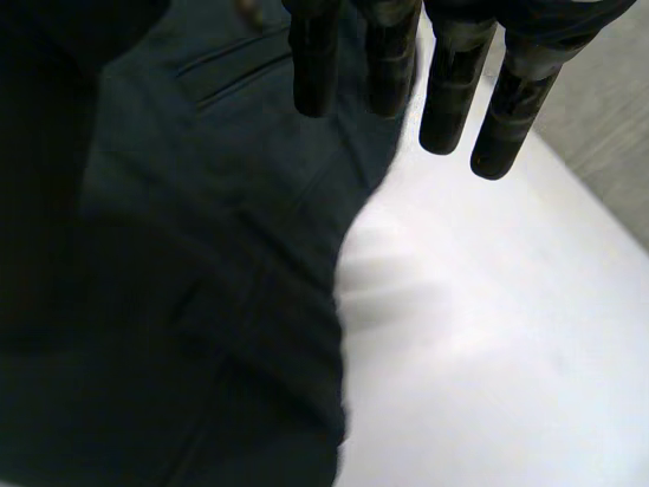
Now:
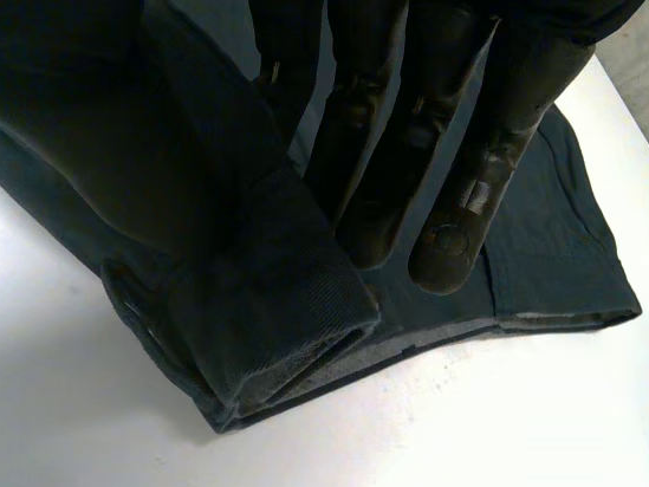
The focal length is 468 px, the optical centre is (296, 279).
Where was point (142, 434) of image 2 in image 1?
out of view
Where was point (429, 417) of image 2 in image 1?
out of view
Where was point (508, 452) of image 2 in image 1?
out of view
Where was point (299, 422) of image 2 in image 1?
out of view
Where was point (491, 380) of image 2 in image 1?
out of view
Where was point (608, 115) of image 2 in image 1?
[570, 203]
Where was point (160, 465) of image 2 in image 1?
out of view
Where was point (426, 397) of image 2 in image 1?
out of view
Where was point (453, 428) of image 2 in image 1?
out of view
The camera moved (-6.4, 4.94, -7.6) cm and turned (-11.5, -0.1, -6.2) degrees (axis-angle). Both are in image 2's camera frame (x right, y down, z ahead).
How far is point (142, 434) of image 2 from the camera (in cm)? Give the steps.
Match in image 1: out of view, so can't triangulate
Estimated depth: about 14.9 cm
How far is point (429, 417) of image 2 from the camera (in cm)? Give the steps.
Match in image 1: out of view, so can't triangulate
Estimated depth: about 21.7 cm
